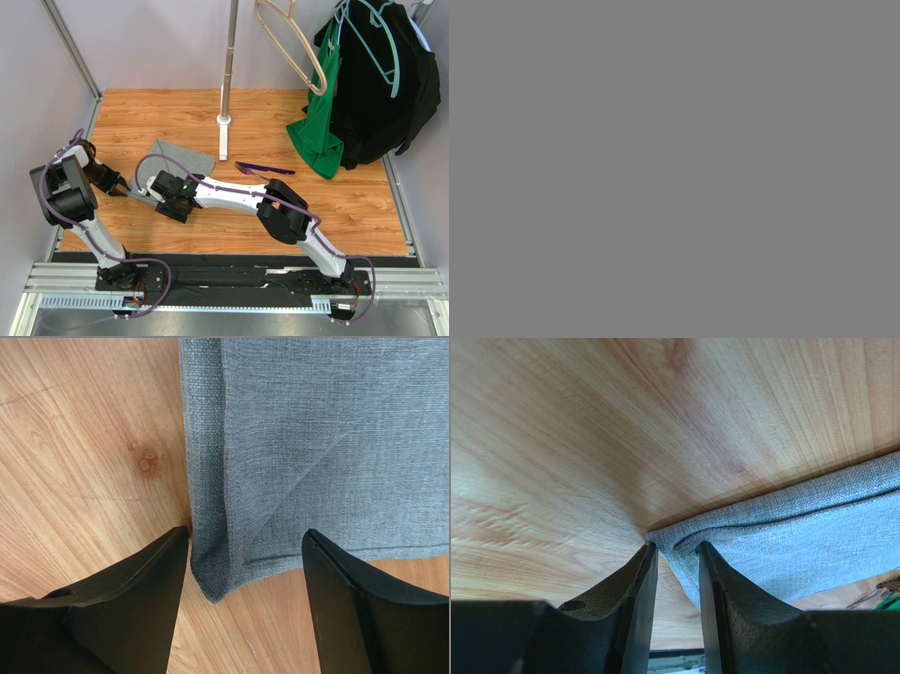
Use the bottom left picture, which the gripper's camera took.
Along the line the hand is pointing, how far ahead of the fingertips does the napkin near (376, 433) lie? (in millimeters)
about 36mm
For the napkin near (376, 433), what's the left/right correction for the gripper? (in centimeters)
right: 6.3cm
